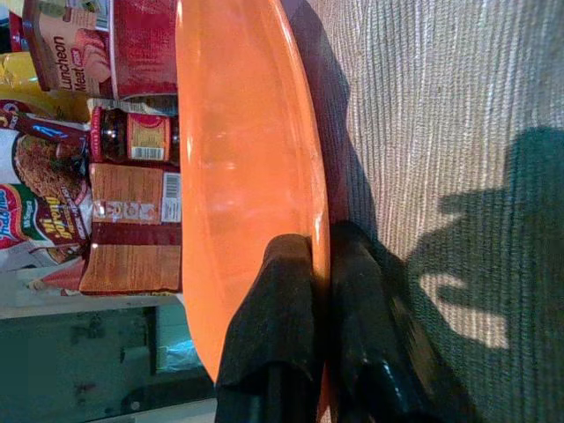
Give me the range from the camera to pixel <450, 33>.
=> 74mm
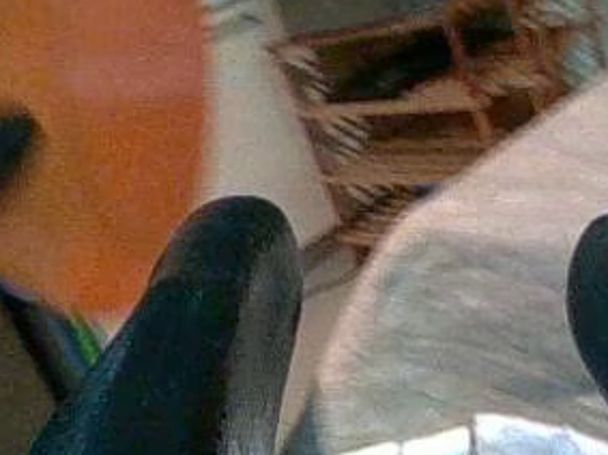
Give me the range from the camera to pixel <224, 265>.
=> 82mm
